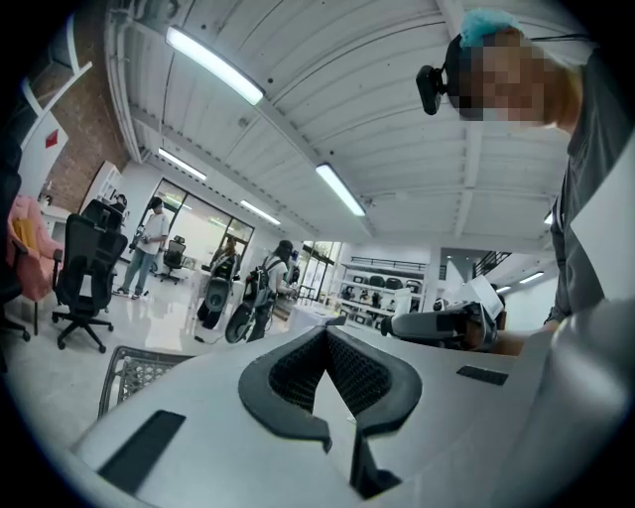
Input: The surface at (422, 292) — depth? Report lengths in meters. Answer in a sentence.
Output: The surface at (422, 292) lies at roughly 2.207 meters from the camera.
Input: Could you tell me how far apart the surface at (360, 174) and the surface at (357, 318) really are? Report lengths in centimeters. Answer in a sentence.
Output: The actual distance between the surface at (360, 174) and the surface at (357, 318) is close to 268.3 centimeters.
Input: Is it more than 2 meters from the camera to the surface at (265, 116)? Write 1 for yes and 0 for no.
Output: 0
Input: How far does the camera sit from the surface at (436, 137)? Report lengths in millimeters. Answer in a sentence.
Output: The depth of the surface at (436, 137) is 1129 millimeters.
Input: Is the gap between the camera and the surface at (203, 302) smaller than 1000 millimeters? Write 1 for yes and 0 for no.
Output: 0
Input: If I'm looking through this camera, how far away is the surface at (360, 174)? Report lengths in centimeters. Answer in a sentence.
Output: Measured from the camera, the surface at (360, 174) is 206.6 centimeters away.
